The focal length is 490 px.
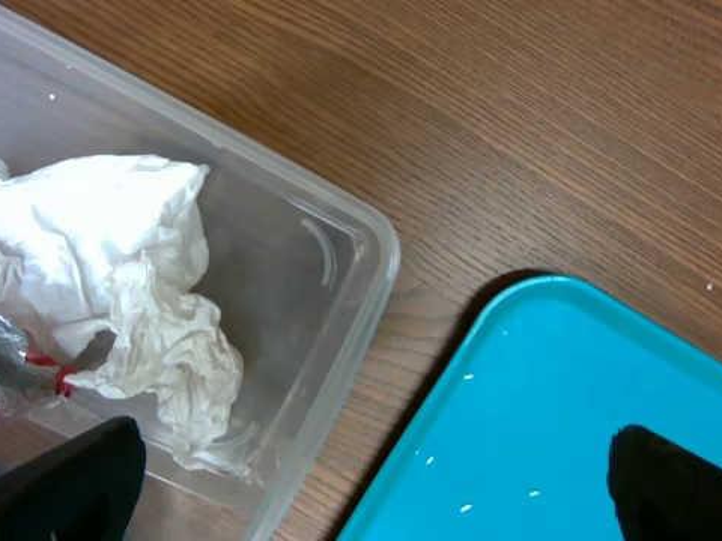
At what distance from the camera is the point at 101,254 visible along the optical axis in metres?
0.251

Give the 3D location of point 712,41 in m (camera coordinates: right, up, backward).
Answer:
(0.205, 0.134, -0.275)

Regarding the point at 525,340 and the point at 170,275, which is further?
the point at 525,340

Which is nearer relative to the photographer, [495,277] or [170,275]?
[170,275]

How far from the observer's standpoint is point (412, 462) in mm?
290

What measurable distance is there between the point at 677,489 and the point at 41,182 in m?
0.279

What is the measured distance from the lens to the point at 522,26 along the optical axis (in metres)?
0.273

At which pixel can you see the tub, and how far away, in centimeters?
(349, 286), 28.0 centimeters

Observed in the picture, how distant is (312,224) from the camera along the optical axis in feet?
0.904

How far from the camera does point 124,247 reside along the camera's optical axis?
250 mm

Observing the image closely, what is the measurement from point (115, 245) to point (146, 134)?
66 mm

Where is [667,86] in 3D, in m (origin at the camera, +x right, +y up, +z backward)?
(0.179, 0.108, -0.277)

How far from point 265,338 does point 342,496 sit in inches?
4.25

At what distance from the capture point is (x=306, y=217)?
0.903 ft

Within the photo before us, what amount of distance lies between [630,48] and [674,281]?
14.0 centimetres

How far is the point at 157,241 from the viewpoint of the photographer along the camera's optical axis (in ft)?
0.817

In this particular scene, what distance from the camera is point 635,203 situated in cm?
28.3

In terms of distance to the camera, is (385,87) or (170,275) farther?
(385,87)
